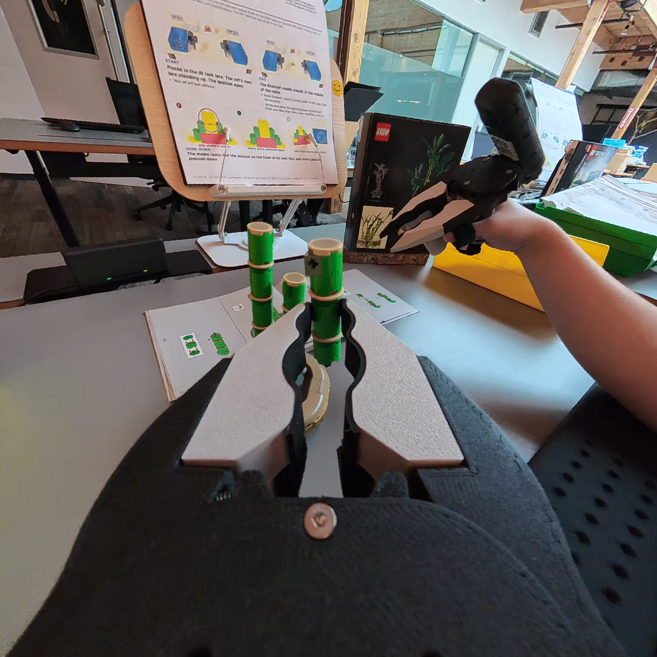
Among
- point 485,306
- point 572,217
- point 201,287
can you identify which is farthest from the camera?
point 572,217

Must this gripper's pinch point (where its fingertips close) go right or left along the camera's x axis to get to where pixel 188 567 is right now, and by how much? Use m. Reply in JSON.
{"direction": "left", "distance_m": 0.022}

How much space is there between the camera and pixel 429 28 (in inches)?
169.90

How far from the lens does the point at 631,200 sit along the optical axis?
2.448ft

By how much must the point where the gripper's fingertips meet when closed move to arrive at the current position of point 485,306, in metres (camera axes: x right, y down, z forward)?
(0.298, -0.027, 0.369)

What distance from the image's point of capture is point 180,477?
0.061 m

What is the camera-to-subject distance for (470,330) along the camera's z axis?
1.480 feet

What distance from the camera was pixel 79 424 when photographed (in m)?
0.251

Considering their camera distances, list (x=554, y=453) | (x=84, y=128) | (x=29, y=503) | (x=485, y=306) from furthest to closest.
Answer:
(x=84, y=128) → (x=485, y=306) → (x=554, y=453) → (x=29, y=503)

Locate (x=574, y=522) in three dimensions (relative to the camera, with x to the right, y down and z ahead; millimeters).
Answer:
(191, 151, 214)

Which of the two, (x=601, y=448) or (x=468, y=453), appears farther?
(x=601, y=448)

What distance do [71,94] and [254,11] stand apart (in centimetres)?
409.4

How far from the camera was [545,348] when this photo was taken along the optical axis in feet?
1.430

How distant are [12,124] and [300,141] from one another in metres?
1.776

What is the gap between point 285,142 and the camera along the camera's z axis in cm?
48.2

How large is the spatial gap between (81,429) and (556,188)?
141.1 cm

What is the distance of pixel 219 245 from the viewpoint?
23.37 inches

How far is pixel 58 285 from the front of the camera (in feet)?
1.356

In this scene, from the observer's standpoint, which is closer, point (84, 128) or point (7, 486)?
point (7, 486)

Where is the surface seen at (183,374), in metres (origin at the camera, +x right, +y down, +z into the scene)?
(-0.162, 0.051, 0.310)

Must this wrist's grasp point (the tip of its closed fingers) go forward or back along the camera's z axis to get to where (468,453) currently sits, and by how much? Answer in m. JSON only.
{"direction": "back", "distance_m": 0.088}

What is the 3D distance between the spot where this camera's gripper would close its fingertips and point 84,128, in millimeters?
2081

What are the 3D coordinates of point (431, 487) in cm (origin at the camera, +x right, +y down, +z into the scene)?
(2.2, 3.4, 5.9)

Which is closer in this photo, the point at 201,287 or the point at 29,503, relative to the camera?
the point at 29,503

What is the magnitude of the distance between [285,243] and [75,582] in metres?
0.648

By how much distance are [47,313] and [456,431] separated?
499mm

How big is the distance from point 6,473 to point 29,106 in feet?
14.972
